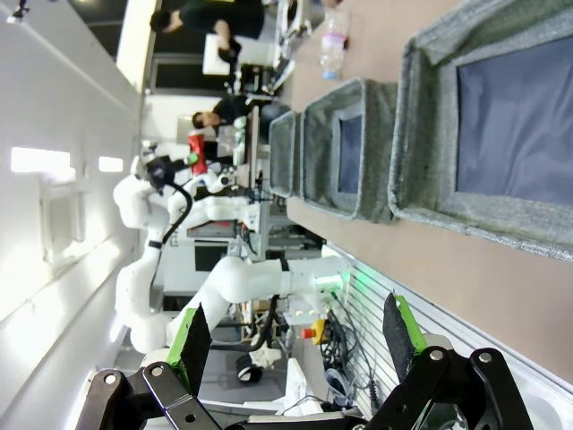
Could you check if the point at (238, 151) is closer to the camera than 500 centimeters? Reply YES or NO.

YES

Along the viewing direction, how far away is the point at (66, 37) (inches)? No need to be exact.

~96 inches

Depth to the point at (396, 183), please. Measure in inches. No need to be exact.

~15 inches

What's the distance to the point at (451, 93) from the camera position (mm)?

~350 millimeters

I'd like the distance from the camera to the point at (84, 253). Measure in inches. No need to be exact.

~126 inches

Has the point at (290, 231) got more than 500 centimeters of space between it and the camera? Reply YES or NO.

NO

